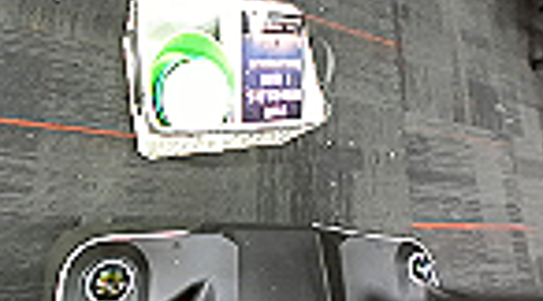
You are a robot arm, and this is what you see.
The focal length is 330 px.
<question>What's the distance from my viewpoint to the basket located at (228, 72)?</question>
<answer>About 27.8 inches</answer>
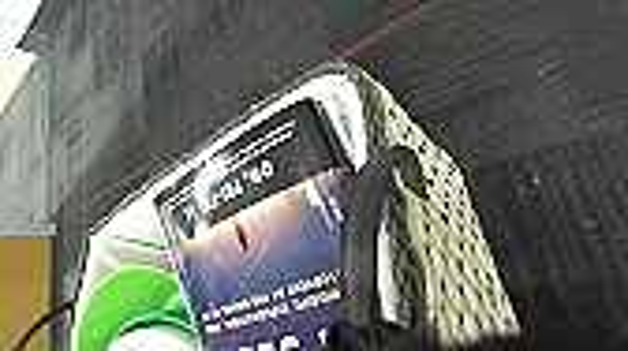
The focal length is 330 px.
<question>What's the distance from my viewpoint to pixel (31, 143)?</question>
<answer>About 64.2 inches</answer>
